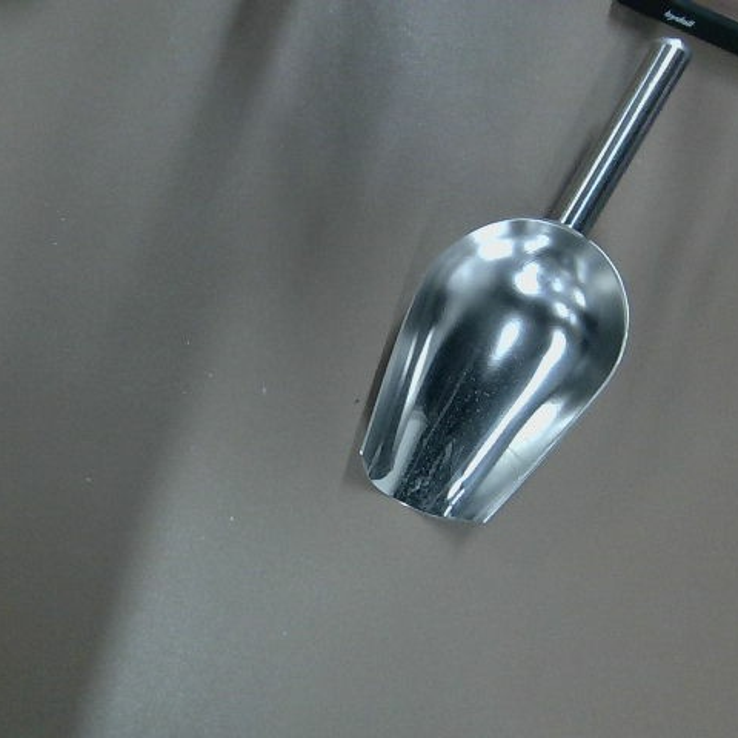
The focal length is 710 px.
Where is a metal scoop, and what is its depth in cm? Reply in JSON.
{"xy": [511, 339], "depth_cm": 32.9}
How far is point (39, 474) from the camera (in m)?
0.336
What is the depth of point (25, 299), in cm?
33.6
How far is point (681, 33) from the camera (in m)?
0.368
